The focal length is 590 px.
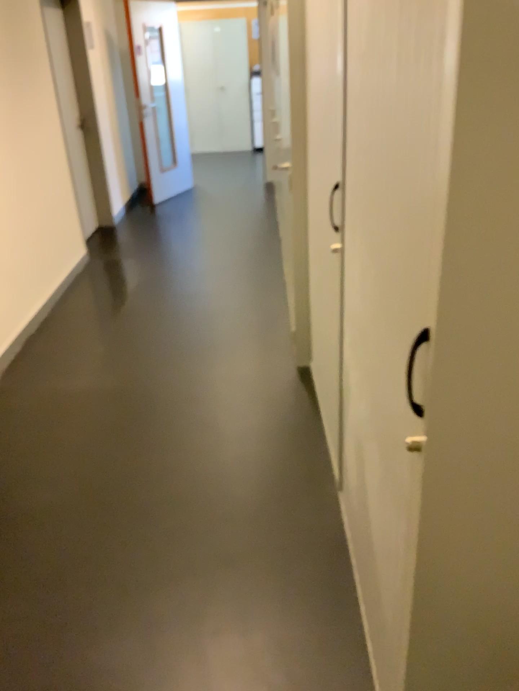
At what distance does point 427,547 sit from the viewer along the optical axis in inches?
38.6

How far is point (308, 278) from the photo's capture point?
2.86m

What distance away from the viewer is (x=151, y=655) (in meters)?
1.65

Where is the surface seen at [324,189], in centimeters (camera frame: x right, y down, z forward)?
(27, -60, 236)

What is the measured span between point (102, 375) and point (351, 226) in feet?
6.73

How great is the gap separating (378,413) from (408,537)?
27 cm

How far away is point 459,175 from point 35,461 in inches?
88.9

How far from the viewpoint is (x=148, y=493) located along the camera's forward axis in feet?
7.44

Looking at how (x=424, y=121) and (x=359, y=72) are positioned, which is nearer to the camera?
(x=424, y=121)

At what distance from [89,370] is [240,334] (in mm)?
888

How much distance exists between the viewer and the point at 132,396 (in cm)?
292

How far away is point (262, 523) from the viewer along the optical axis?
2.09 metres

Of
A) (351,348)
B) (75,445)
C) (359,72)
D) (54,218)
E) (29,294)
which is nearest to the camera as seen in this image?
(359,72)

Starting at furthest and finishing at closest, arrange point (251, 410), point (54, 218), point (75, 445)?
point (54, 218)
point (251, 410)
point (75, 445)

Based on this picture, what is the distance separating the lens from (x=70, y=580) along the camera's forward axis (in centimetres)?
191

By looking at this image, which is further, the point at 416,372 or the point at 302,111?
the point at 302,111

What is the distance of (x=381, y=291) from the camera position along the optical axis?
1146 mm

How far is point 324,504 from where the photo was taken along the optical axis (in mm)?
2168

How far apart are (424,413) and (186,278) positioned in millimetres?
3706

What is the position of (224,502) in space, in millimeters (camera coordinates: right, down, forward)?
(-128, 617, 2201)

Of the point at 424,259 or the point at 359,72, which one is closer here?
the point at 424,259

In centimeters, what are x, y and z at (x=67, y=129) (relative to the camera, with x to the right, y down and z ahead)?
(-146, -160, 448)

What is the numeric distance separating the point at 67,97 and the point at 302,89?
10.1ft
